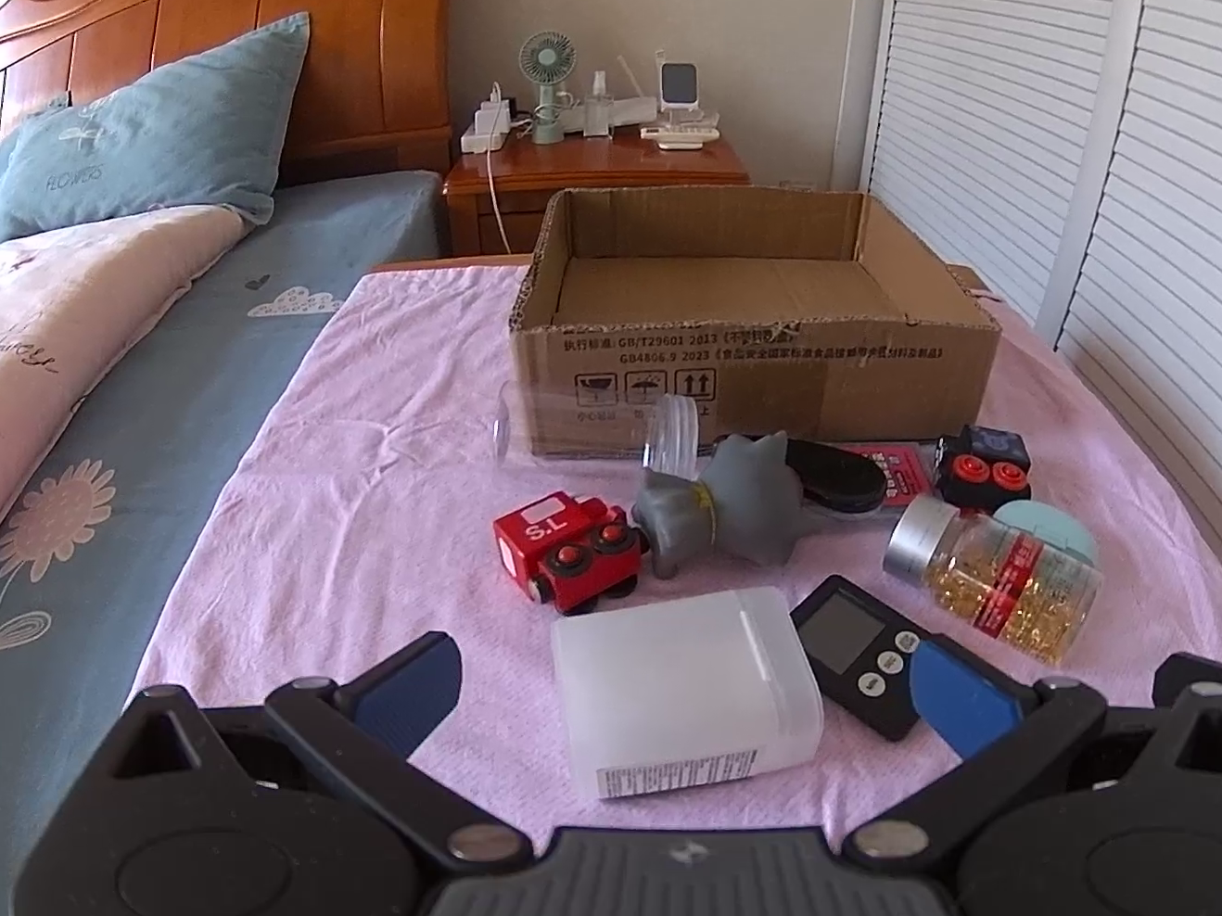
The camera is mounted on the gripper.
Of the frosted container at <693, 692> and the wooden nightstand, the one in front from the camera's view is the frosted container.
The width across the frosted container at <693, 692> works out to 0.082 metres.
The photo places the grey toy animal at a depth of 0.288 metres.
